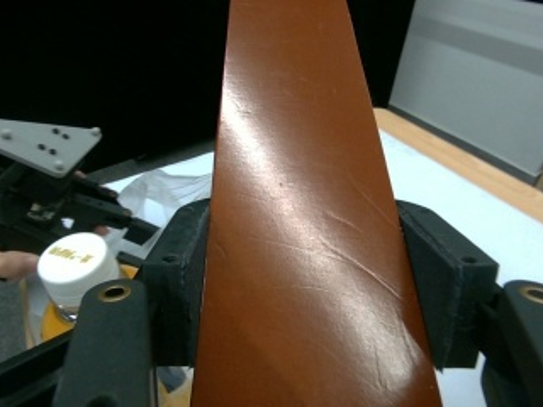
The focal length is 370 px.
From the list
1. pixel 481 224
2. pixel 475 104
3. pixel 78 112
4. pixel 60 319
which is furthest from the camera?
pixel 475 104

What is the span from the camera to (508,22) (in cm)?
119.9

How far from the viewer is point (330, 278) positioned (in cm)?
8.2

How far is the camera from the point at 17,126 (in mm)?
247

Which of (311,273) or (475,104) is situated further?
(475,104)

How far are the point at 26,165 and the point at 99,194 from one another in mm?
76

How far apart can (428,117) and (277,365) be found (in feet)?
5.463

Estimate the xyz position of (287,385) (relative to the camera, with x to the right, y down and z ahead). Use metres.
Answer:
(0.003, 0.034, 0.068)

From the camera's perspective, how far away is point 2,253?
0.268m

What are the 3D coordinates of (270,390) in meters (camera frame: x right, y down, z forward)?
(0.000, 0.035, 0.068)

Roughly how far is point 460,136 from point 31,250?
1.567 meters

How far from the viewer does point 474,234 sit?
0.396 m

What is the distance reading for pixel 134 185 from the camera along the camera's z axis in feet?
1.486

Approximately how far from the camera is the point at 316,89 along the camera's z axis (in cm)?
13.1

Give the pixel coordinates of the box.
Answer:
[301, 211]

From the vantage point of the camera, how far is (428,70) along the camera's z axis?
57.25 inches

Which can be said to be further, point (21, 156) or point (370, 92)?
point (370, 92)

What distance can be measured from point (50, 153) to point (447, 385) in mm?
334
